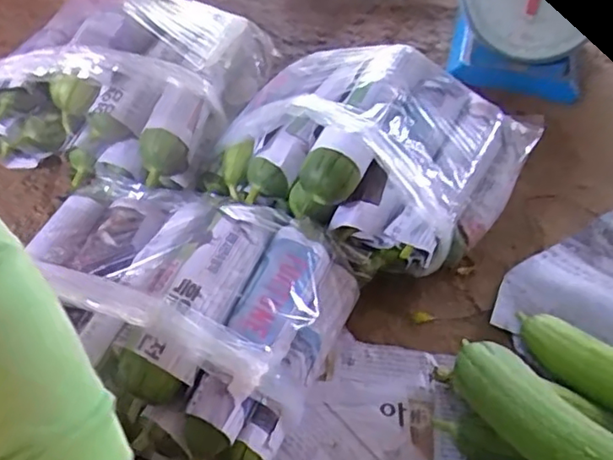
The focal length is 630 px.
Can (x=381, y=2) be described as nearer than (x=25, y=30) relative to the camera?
No

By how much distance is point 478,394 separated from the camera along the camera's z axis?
0.503 m

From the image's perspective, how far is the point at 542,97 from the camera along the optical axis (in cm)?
89.9

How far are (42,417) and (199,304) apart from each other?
0.198 m

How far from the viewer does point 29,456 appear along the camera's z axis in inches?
12.79

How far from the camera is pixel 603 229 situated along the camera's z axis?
0.725 m

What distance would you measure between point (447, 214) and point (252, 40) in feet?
1.414

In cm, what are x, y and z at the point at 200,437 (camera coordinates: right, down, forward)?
(-8.6, 16.8, 50.7)

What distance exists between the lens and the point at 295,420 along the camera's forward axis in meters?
0.535

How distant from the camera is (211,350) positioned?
0.496 meters

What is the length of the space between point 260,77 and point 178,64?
0.545 feet

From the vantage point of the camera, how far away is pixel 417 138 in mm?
645

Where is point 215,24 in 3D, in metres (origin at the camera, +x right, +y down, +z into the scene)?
(-0.115, -0.261, 0.795)

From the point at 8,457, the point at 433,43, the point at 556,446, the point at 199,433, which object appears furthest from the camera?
the point at 433,43

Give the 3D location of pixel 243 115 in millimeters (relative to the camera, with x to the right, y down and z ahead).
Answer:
(-71, -130, 712)

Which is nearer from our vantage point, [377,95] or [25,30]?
[377,95]

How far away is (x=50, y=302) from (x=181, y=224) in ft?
0.820

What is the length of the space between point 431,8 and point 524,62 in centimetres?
23.0

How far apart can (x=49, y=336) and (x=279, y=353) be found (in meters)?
0.223

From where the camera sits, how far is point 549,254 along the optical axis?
0.705 m

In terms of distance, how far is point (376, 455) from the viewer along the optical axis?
554mm

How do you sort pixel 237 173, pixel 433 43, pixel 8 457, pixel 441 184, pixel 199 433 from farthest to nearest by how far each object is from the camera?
pixel 433 43
pixel 237 173
pixel 441 184
pixel 199 433
pixel 8 457

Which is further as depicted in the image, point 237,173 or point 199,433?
point 237,173
